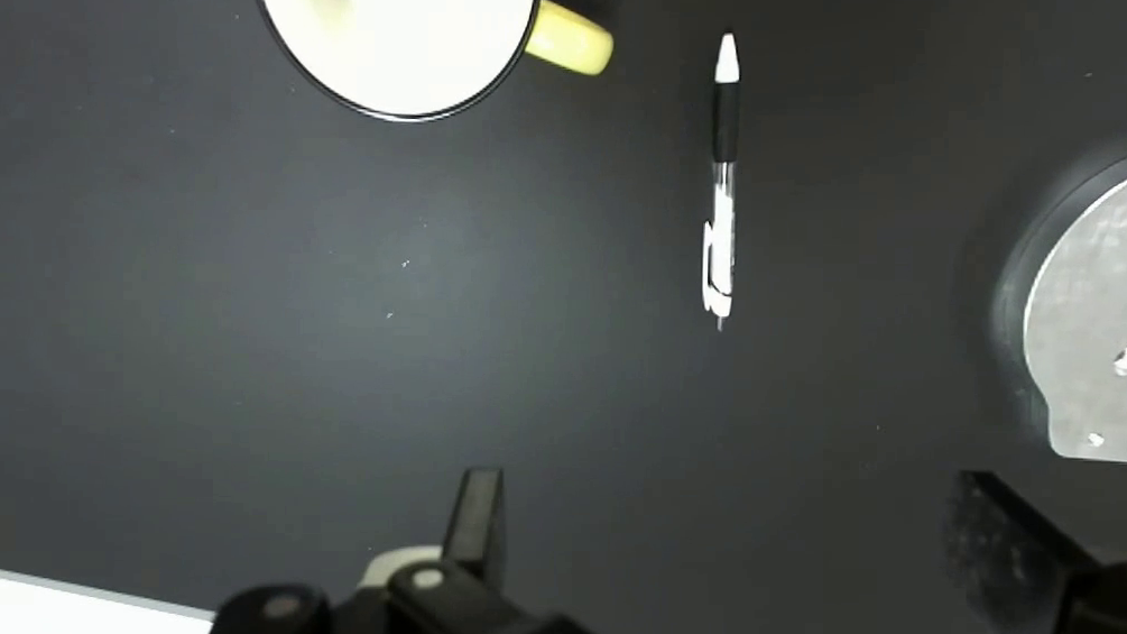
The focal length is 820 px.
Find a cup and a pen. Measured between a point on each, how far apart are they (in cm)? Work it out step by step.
Cup: at (409, 54), depth ≈ 28.1 cm
Pen: at (719, 231), depth ≈ 39.7 cm
Offset in the image plane ≈ 13.1 cm
Depth offset = 39.7 - 28.1 = 11.6 cm
Distance = sqrt(offset in the image plane^2 + depth offset^2) = sqrt(13.1^2 + 11.6^2) = 17.5 cm
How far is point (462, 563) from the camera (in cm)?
12.4
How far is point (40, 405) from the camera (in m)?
0.43
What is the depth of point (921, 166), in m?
0.39
